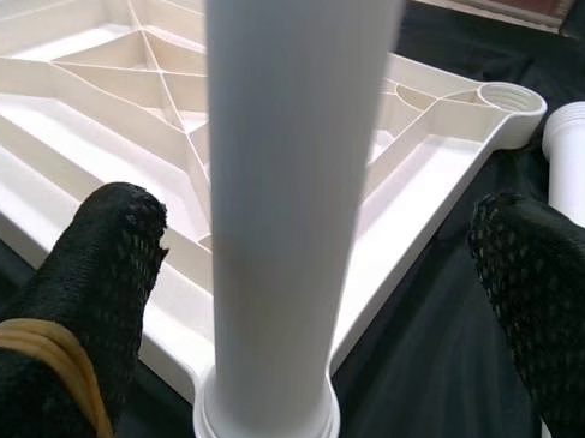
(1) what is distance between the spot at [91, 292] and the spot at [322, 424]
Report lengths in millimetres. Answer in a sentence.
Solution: Between the spot at [91, 292] and the spot at [322, 424], the distance is 117 millimetres.
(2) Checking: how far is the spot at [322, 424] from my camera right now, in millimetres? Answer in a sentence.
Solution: Looking through the camera, the spot at [322, 424] is about 163 millimetres away.
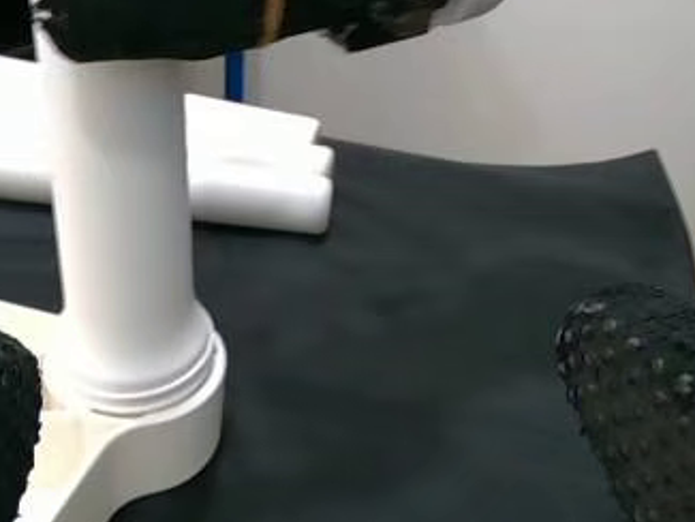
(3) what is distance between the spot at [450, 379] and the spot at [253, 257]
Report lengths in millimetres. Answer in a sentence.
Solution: Between the spot at [450, 379] and the spot at [253, 257], the distance is 113 millimetres.
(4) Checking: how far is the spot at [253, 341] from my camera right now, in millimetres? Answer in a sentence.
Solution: Looking through the camera, the spot at [253, 341] is about 361 millimetres away.
